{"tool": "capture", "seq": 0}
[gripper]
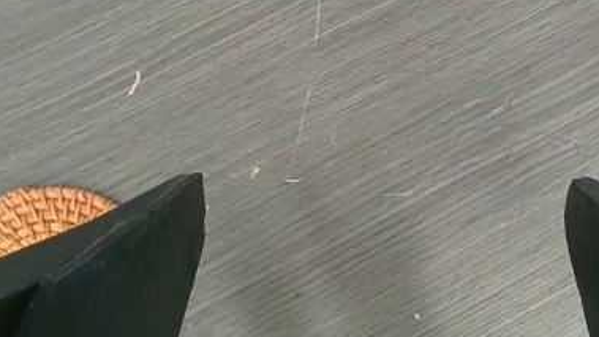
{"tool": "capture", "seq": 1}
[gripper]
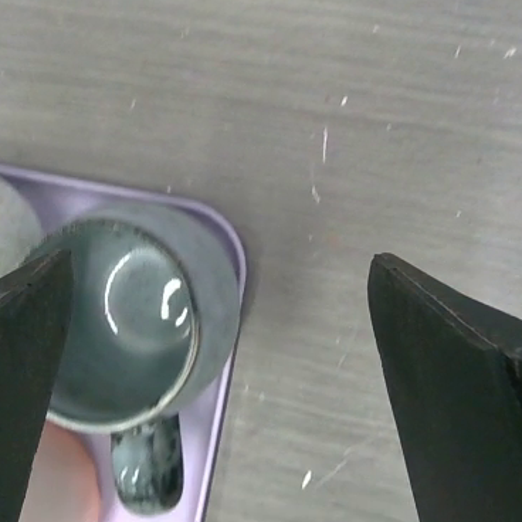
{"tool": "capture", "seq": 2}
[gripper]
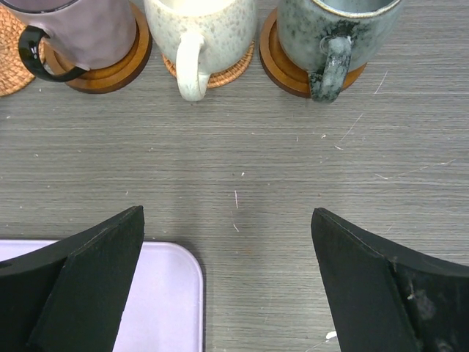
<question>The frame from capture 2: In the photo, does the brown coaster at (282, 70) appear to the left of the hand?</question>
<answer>Nope</answer>
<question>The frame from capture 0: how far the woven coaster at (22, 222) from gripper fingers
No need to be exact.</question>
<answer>Something like 203 millimeters.</answer>
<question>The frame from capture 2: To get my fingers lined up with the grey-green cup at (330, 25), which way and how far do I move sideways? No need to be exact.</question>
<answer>About 73 millimeters right.</answer>
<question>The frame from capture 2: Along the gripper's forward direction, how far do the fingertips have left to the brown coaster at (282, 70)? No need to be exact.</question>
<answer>Around 180 millimeters to go.</answer>
